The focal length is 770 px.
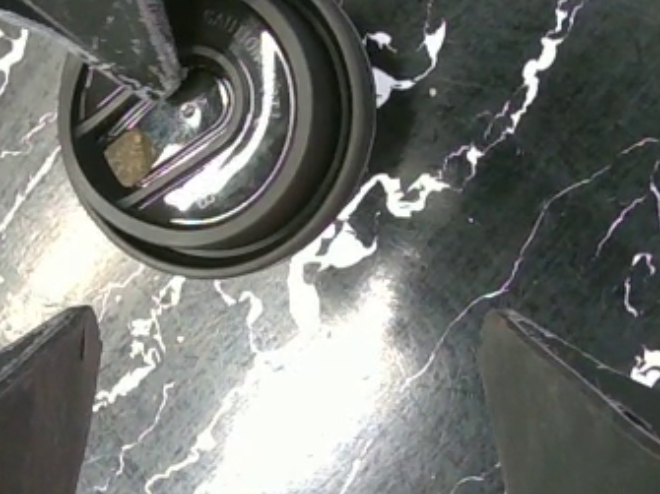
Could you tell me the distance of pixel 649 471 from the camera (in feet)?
0.265

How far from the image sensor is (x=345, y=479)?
0.308 m

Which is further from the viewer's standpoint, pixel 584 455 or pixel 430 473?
pixel 430 473

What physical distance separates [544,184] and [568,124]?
0.076ft

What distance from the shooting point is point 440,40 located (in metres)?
0.291

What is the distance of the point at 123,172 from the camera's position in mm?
200

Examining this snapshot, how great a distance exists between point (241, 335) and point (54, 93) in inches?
5.08

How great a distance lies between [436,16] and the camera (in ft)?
0.955

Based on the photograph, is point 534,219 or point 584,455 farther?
point 534,219

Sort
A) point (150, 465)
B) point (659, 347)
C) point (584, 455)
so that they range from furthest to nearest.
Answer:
point (150, 465) > point (659, 347) > point (584, 455)

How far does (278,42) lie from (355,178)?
1.55 inches

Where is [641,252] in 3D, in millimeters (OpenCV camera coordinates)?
(113, 2, 284)

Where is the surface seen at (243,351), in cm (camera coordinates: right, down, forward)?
(-3.5, 4.2, 31.2)

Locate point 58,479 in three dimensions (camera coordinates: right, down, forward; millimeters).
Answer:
(-43, 37, 121)

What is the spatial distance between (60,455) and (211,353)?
0.193 metres

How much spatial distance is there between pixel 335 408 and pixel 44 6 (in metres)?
0.192

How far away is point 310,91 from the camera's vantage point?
0.184 metres

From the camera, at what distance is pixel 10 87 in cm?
32.2

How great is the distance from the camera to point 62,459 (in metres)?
0.123

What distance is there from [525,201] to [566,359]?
18.1 centimetres

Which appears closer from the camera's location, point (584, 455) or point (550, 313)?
point (584, 455)

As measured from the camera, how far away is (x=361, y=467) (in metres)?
0.307

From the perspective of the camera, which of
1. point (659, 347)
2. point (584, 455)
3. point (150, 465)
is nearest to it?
point (584, 455)
